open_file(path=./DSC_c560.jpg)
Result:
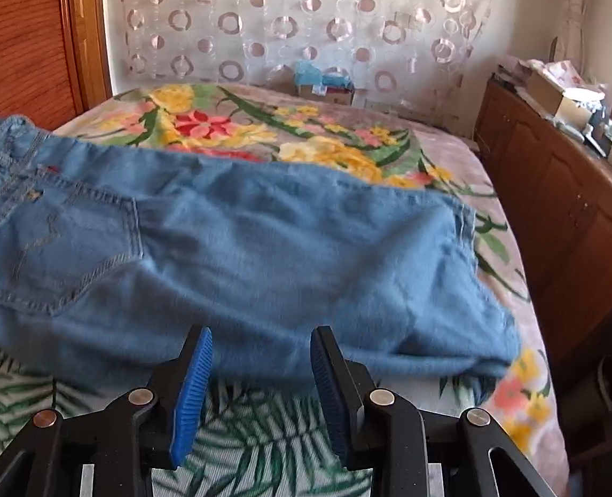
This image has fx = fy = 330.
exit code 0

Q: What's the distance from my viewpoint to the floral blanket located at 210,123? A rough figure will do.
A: 1.1 metres
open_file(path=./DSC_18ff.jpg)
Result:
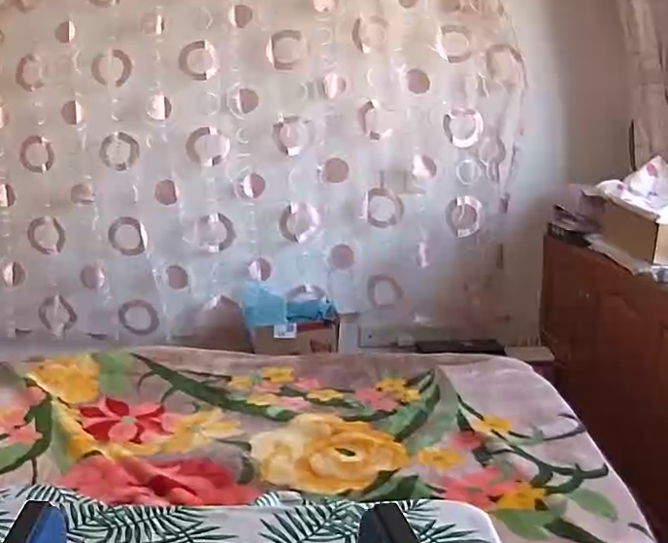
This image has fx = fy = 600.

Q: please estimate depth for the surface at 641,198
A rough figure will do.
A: 1.9 metres
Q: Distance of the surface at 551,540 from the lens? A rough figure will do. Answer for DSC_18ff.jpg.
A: 0.9 metres
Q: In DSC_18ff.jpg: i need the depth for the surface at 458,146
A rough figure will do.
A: 2.4 metres
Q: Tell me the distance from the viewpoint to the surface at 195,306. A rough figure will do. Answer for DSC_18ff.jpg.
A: 2.5 metres
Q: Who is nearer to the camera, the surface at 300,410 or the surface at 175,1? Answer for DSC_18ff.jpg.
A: the surface at 300,410
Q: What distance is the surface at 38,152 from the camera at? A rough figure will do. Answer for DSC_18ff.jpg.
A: 2.3 metres
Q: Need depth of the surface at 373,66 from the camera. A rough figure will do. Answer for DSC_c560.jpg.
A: 1.8 metres
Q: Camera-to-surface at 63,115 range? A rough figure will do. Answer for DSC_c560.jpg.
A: 1.0 metres
